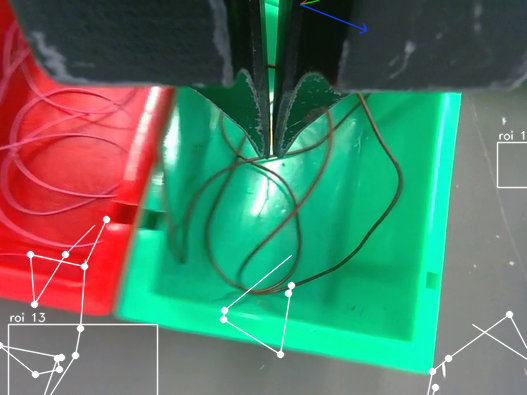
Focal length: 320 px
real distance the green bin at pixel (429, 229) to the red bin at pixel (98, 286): 13 centimetres
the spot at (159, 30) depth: 3 centimetres
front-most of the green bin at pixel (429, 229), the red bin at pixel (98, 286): The red bin
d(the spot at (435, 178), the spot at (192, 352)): 16 centimetres
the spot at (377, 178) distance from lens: 18 centimetres
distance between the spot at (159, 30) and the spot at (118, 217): 9 centimetres
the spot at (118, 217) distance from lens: 11 centimetres
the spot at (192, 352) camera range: 18 centimetres
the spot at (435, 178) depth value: 14 centimetres
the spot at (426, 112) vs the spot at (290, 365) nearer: The spot at (426, 112)
